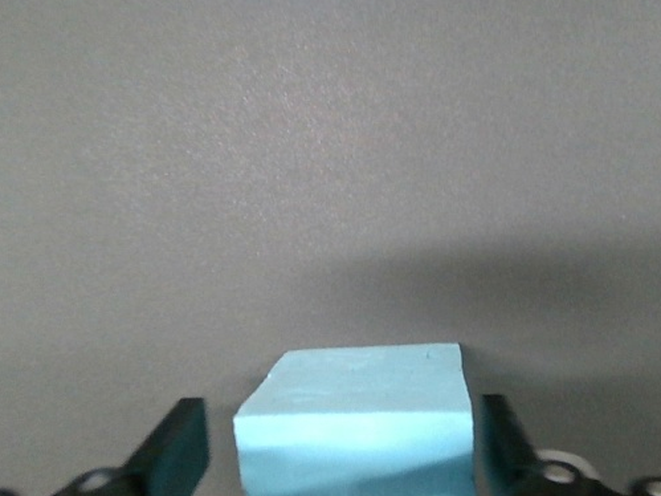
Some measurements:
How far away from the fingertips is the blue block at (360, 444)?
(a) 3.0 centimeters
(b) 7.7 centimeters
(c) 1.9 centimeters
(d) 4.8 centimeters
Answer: d
